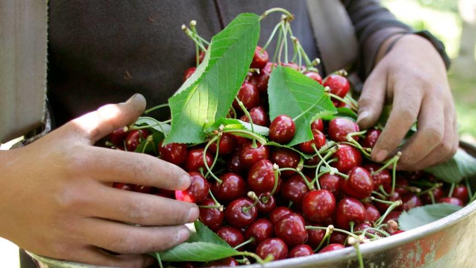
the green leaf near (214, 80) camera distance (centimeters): 54.3
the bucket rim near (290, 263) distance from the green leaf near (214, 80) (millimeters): 174
